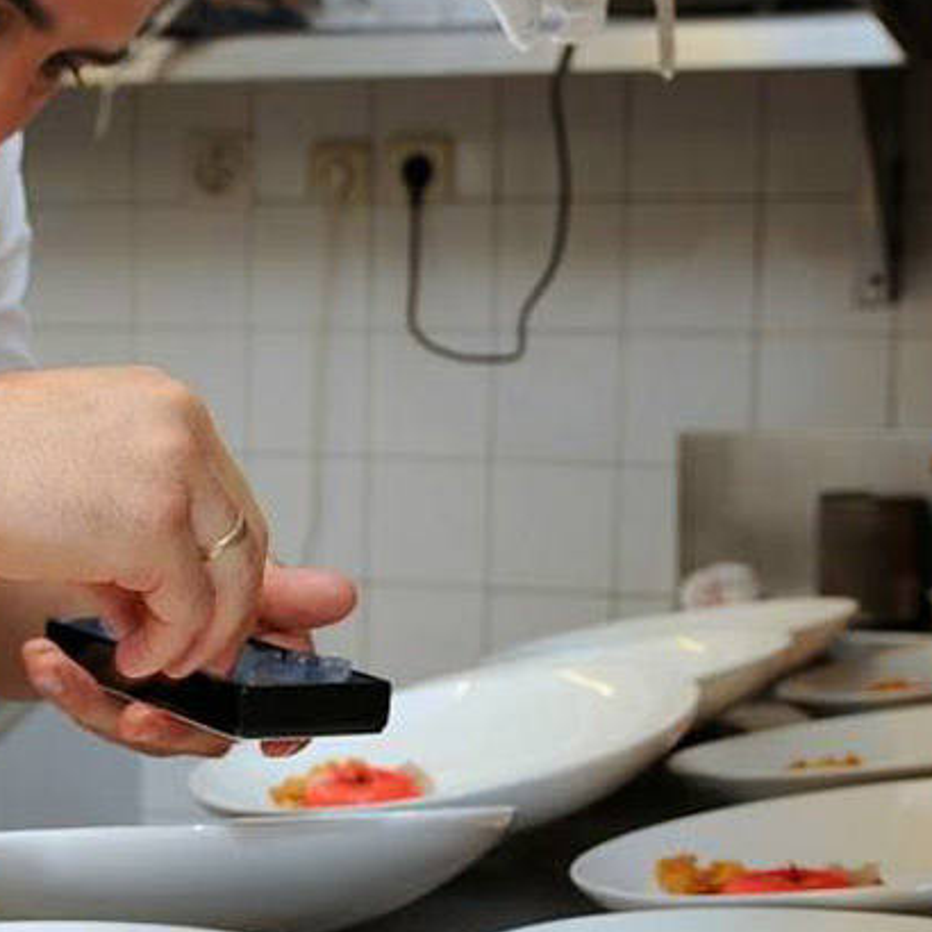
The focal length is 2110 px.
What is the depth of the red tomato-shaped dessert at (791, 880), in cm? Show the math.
Edge pixels: (721, 884), (860, 875)
Real size ≈ 7.3 cm
Apparent size = √((860 − 721)² + (884 − 875)²) = 139 px
Depth = focal length × real size ÷ apparent size = 2110 × 7.3 ÷ 139 = 110.8 cm
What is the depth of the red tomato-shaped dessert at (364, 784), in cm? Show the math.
Edge pixels: (304, 786), (425, 782)
Real size ≈ 8.1 cm
Apparent size = √((425 − 304)² + (786 − 782)²) = 121 px
Depth = focal length × real size ÷ apparent size = 2110 × 8.1 ÷ 121 = 141.2 cm
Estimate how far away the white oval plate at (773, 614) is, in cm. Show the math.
Edge pixels: (504, 651), (826, 648)
Real size ≈ 29.7 cm
Apparent size = √((826 − 504)² + (651 − 648)²) = 322 px
Depth = focal length × real size ÷ apparent size = 2110 × 29.7 ÷ 322 = 194.6 cm
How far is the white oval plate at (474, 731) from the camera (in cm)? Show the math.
Edge pixels: (187, 786), (696, 718)
Real size ≈ 36.6 cm
Apparent size = √((696 − 187)² + (786 − 718)²) = 514 px
Depth = focal length × real size ÷ apparent size = 2110 × 36.6 ÷ 514 = 150.2 cm
